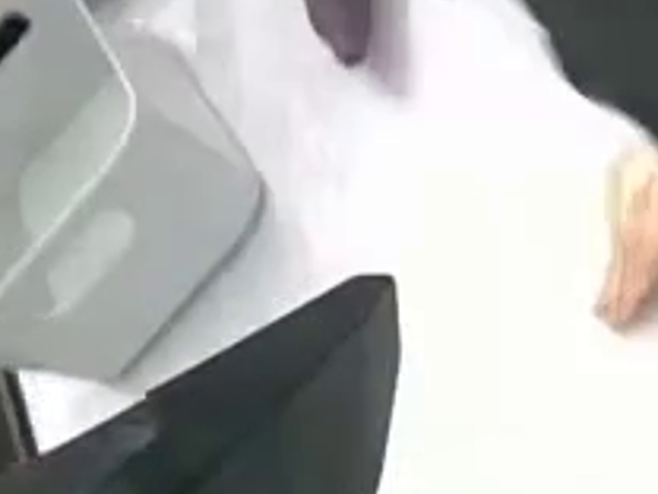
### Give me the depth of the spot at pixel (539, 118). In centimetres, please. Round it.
Roughly 40 cm.

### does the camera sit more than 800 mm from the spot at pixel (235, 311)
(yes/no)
No

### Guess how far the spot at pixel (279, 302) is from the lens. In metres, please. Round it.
It's about 0.47 m away.

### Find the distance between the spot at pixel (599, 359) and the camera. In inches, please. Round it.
It's roughly 14 in from the lens.

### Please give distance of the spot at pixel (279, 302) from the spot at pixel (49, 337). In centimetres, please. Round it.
Close to 10 cm.

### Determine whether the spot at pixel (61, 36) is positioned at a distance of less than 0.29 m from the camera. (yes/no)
No

